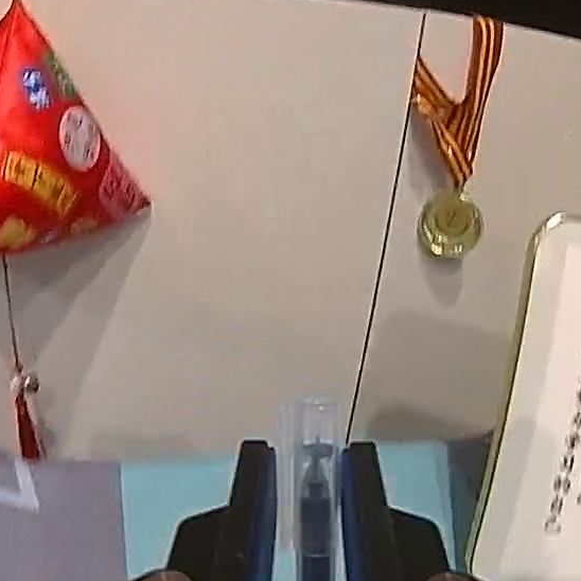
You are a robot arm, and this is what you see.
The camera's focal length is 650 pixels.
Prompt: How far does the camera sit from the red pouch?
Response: 0.402 m

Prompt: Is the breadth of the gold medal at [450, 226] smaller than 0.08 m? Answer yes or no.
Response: Yes

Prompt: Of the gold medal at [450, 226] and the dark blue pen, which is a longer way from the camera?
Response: The gold medal

